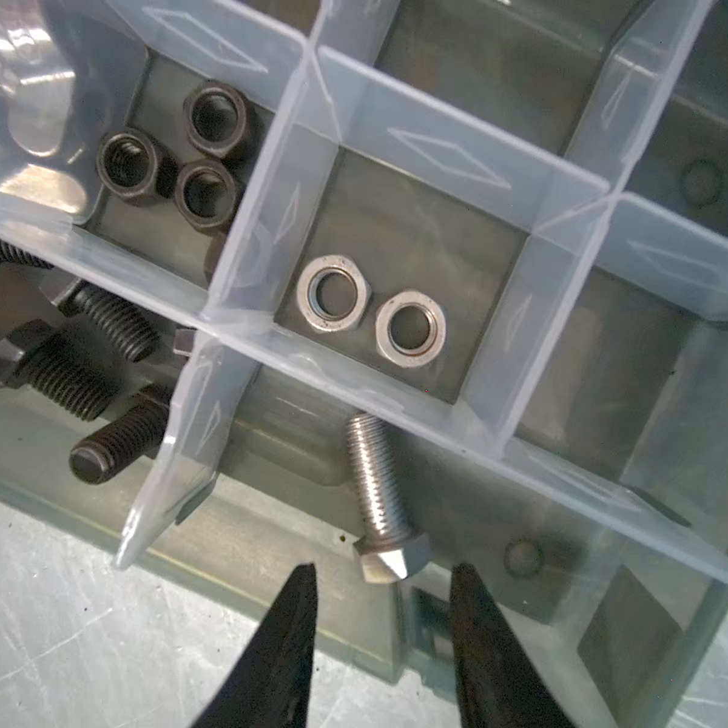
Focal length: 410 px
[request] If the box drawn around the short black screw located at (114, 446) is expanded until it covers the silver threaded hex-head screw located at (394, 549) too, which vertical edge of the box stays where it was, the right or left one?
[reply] left
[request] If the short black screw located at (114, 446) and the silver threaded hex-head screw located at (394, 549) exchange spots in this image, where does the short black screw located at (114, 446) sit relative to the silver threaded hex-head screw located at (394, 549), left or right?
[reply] right
